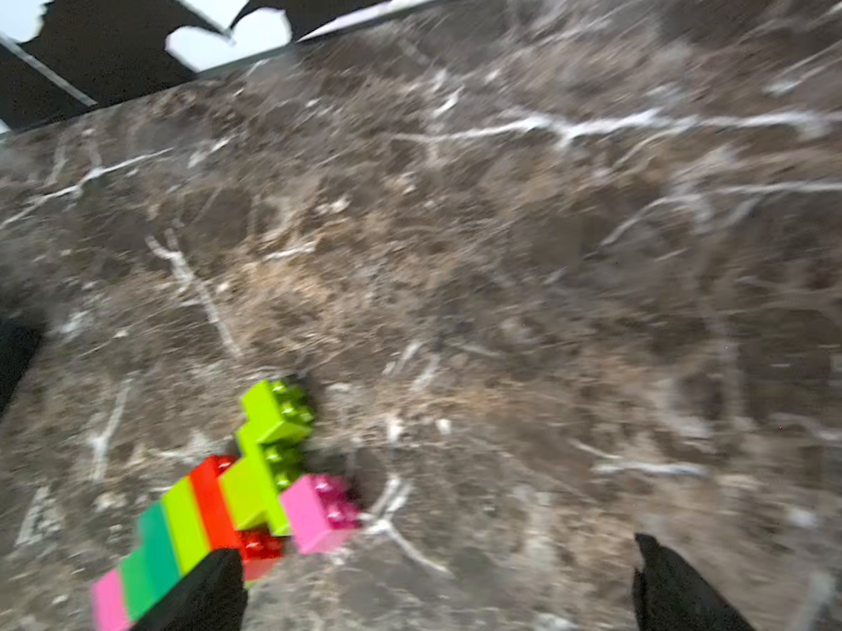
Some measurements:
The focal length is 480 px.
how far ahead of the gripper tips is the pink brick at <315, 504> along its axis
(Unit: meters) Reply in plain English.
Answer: The fingertips would draw level with the pink brick at <315, 504> after a forward move of 0.116 meters.
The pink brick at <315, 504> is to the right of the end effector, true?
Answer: No
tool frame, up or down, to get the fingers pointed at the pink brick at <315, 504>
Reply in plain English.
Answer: To aim directly at the pink brick at <315, 504>, the end effector must shift, in its own frame, down.
